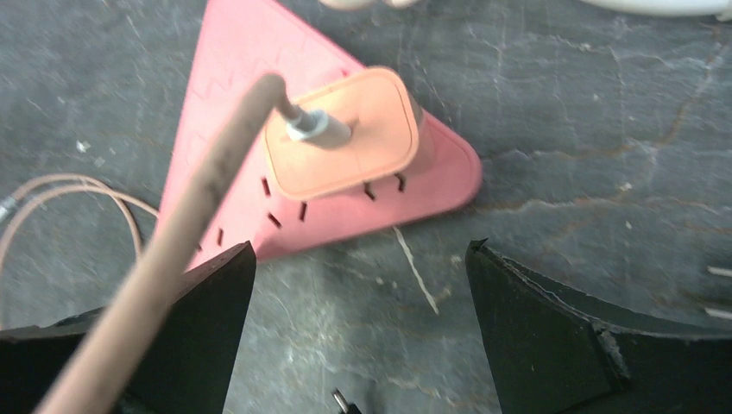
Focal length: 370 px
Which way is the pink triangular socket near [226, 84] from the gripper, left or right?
left
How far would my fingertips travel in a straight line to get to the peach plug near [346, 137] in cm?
5.7cm
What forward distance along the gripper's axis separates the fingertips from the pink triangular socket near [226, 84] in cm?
6.2cm
